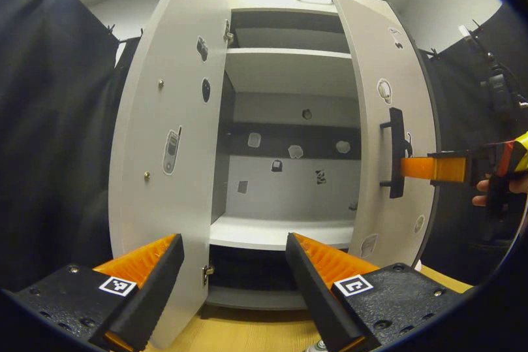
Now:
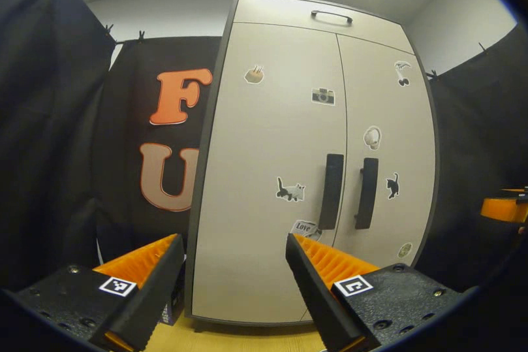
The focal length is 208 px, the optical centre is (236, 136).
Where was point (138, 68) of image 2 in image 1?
hidden
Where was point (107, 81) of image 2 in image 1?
[113, 78]
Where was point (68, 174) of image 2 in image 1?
[79, 166]
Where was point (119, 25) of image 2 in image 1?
[120, 25]
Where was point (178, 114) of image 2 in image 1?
hidden
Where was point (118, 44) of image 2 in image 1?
[121, 42]
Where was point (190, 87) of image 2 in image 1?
hidden
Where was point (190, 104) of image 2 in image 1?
hidden
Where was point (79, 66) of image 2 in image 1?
[85, 65]
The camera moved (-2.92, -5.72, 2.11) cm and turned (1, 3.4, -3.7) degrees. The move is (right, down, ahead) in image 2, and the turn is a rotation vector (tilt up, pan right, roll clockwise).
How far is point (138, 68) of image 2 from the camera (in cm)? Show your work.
Match in image 1: hidden, so can't triangulate
Depth by eye ≈ 94.3 cm
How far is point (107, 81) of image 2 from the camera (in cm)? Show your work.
Match in image 1: (113, 78)
Lens distortion: too large to triangulate
Depth by eye ≈ 85.4 cm
